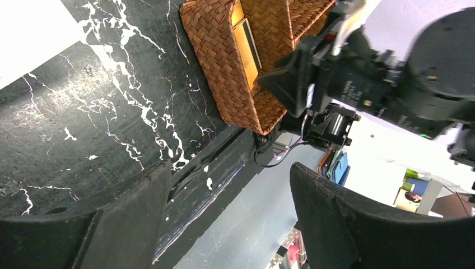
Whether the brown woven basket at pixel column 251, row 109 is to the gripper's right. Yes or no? Yes
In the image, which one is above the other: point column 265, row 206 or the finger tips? The finger tips
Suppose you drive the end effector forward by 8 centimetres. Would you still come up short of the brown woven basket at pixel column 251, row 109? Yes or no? Yes
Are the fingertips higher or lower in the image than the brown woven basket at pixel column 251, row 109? Lower
